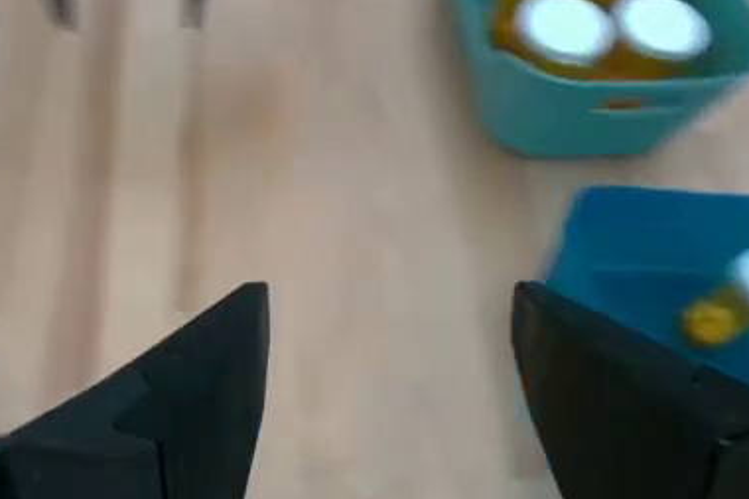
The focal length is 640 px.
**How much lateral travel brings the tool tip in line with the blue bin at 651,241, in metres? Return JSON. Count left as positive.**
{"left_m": -0.149}

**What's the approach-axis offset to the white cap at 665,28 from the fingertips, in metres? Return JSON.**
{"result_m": 0.250}

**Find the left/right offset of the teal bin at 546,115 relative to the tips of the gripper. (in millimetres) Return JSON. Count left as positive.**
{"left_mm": -101}

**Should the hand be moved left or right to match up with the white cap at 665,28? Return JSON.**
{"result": "right"}

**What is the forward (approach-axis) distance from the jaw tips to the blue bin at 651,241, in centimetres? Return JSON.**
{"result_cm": 19.0}

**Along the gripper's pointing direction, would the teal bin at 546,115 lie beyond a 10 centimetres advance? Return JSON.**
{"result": true}

